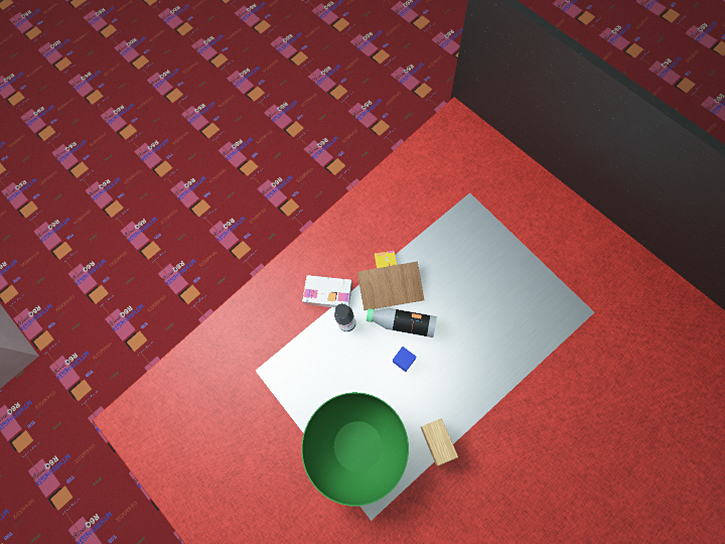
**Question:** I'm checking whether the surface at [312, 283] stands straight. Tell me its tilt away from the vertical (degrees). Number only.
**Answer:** 90

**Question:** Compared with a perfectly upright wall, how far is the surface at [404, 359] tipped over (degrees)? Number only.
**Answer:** 89

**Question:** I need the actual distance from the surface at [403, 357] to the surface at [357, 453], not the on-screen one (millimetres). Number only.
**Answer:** 230

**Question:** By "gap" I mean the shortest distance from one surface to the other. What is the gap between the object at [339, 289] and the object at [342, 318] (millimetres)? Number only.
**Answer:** 12

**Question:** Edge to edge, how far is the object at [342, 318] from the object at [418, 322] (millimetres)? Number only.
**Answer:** 25

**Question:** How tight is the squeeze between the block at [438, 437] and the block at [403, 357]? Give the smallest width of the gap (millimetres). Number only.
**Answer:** 120

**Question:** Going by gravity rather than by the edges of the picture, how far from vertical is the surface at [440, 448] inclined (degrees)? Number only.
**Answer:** 90

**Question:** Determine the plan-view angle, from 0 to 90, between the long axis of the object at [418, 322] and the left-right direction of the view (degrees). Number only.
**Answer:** 11

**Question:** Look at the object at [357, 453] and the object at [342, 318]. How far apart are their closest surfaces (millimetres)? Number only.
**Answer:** 147

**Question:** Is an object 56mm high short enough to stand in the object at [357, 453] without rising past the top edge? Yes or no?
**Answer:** yes

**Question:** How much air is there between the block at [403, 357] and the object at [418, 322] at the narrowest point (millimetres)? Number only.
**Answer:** 33

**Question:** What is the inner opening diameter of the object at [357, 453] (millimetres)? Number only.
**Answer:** 210

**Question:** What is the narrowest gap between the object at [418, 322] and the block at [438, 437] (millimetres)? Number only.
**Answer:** 176

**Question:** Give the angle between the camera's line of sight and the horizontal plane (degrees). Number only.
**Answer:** 72

